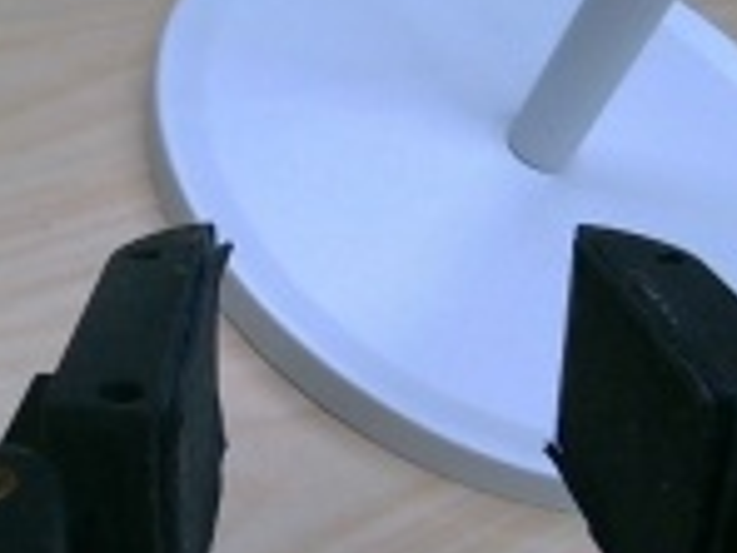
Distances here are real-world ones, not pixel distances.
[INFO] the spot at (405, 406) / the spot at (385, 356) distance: 1.3 centimetres.
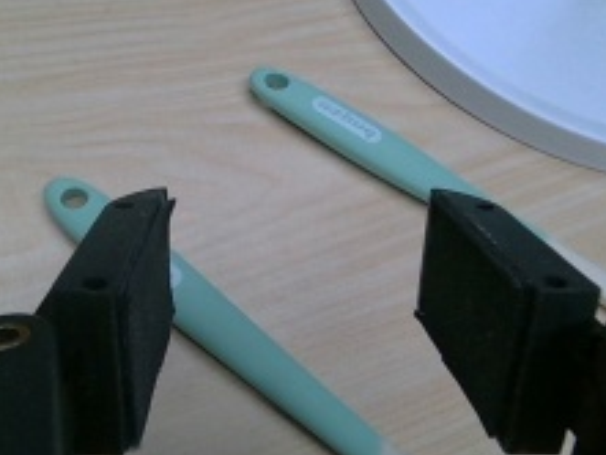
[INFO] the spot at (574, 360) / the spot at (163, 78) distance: 15.2 centimetres.
